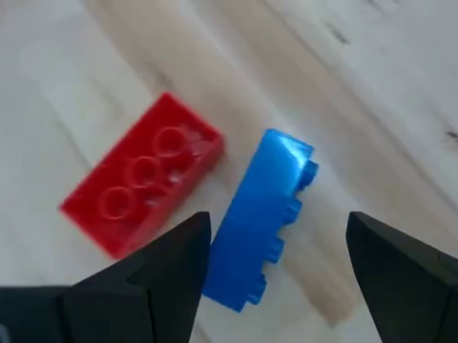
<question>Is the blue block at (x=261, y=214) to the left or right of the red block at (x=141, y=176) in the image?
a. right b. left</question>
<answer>a</answer>
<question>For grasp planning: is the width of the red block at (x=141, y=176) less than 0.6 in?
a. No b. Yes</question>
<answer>a</answer>
